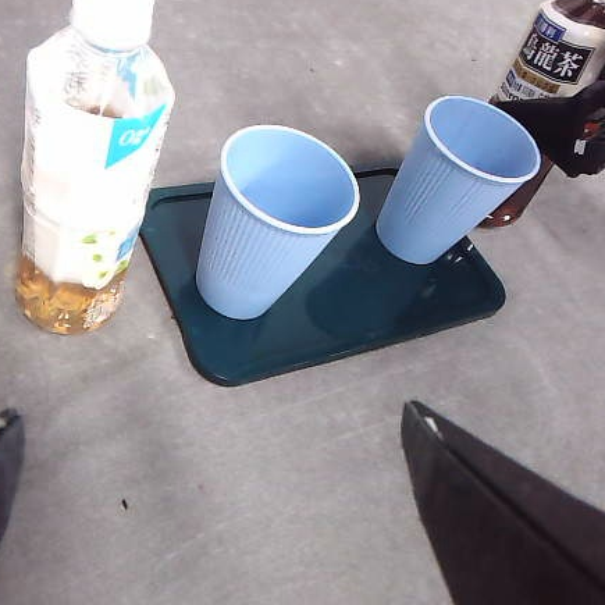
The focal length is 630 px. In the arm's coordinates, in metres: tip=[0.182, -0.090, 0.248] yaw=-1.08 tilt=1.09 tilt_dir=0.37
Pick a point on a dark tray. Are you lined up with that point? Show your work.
Dark tray: at (360, 299)
Spot straight below the gripper: below the image
Gap right in the image ≈ 0.155 m
Gap up in the image ≈ 0.226 m
Image right, in the arm's axes = (cos(yaw), sin(yaw)) = (cos(-1.08), sin(-1.08)) = (0.471, -0.882)
Image up, in the arm's axes = (-sin(yaw), cos(yaw)) = (0.882, 0.471)
Move = gap right · image right + gap up · image up = 0.155 · (0.471, -0.882) + 0.226 · (0.882, 0.471) = (0.272, -0.030) m
New position = tip + move = (0.182, -0.090) + (0.272, -0.030) = (0.454, -0.120) m
Distance to move = √(0.272² + (-0.030)²) = 0.274 m
Lined up (within 0.02 m)? 0.274 ≥ 0.02, so no
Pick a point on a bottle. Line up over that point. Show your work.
Bottle: at (98, 86)
Spot straight below the gripper: below the image
Gap right in the image ≈ -0.039 m
Gap up in the image ≈ 0.165 m
Image right, in the arm's axes = (cos(yaw), sin(yaw)) = (cos(-1.08), sin(-1.08)) = (0.471, -0.882)
Image up, in the arm's axes = (-sin(yaw), cos(yaw)) = (0.882, 0.471)
Move = gap right · image right + gap up · image up = -0.039 · (0.471, -0.882) + 0.165 · (0.882, 0.471) = (0.127, 0.112) m
New position = tip + move = (0.182, -0.090) + (0.127, 0.112) = (0.309, 0.022) m
Distance to move = √(0.127² + 0.112²) = 0.169 m
Lined up to begin with (within 0.02 m)? 0.169 ≥ 0.02, so no
